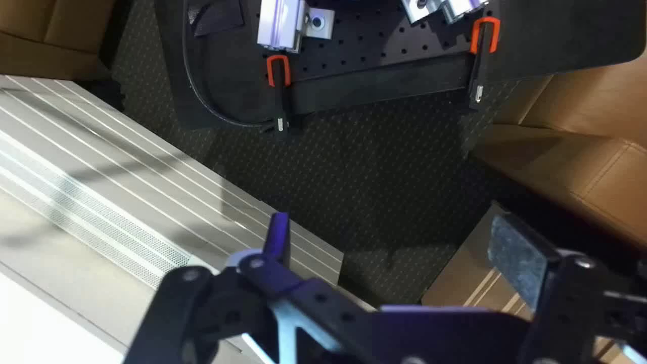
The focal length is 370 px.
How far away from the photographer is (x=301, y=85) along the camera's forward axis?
1.748ft

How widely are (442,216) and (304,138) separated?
1.789 feet

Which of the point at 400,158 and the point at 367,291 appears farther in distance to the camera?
the point at 367,291

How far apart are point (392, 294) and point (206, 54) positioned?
3.529 ft

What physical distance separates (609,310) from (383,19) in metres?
0.456

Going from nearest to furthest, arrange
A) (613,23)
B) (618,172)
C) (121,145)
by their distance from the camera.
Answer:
(613,23) → (618,172) → (121,145)

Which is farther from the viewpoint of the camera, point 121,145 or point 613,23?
point 121,145

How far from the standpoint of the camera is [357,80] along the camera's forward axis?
1.700ft

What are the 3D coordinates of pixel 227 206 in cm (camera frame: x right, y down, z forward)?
(-30.4, 6.9, 114.6)

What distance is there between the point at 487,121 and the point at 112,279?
1.120 metres

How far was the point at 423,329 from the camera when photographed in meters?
0.088

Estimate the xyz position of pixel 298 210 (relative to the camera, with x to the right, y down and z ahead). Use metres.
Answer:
(-0.100, 0.099, 1.362)

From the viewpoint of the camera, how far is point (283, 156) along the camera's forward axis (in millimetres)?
1333

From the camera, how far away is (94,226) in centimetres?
85.5

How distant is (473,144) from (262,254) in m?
1.199

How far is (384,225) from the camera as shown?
4.275 ft

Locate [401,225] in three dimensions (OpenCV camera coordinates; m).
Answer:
(0.262, 0.146, 1.291)

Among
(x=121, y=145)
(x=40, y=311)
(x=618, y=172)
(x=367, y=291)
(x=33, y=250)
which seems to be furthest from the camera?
(x=367, y=291)

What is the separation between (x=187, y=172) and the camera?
3.998 feet

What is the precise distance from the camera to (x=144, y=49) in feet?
4.646

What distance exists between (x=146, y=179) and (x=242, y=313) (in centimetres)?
102.7

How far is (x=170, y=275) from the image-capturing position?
0.106 meters

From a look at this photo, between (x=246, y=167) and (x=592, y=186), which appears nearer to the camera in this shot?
(x=592, y=186)
